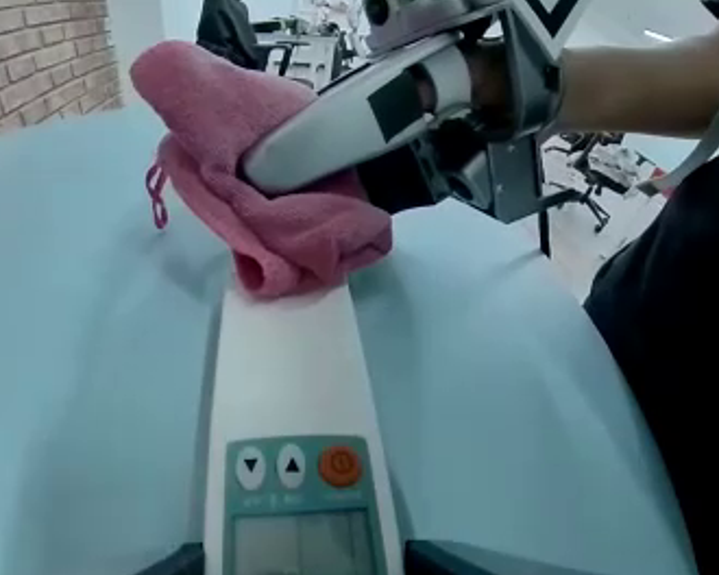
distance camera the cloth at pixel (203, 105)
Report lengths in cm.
12.5 centimeters
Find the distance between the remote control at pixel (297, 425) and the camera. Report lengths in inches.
3.6 inches
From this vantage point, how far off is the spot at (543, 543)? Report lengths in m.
0.097 meters
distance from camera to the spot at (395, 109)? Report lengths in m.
0.134 meters
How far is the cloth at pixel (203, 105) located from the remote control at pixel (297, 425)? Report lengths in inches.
5.1 inches
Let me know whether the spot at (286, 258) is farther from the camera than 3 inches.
yes
